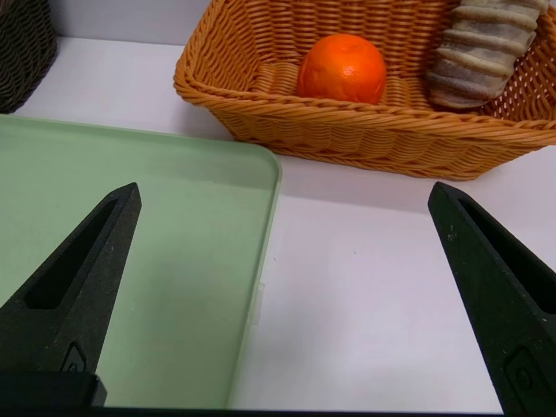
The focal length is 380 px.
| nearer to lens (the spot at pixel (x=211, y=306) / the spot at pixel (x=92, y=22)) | the spot at pixel (x=211, y=306) |
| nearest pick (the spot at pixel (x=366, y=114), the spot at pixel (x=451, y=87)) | the spot at pixel (x=366, y=114) |
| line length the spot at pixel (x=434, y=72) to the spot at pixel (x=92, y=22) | 398mm |
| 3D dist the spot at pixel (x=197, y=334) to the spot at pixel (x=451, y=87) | 299mm |
